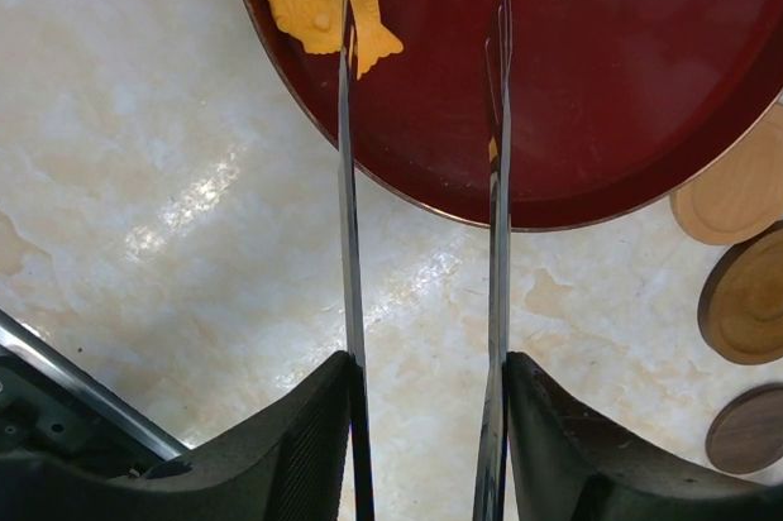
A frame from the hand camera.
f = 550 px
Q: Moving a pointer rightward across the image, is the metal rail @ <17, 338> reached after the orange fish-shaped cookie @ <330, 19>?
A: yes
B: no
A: B
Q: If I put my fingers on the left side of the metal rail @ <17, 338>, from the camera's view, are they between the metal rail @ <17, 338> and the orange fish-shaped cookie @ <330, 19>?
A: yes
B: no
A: B
